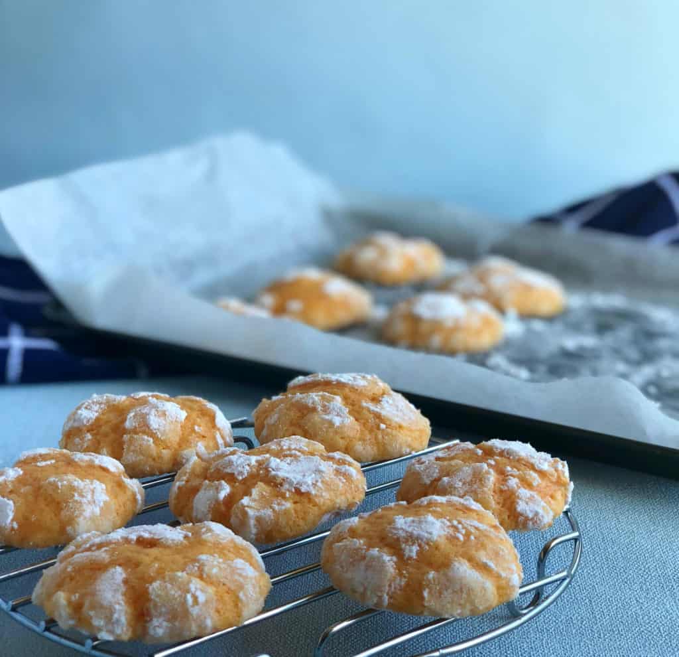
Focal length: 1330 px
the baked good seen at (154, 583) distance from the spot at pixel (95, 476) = 6.6 centimetres
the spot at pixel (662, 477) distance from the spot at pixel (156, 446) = 19.0 centimetres
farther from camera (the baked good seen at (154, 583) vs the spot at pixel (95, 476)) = The spot at pixel (95, 476)
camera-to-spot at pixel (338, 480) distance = 41.1 centimetres
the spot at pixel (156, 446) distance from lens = 44.4 centimetres
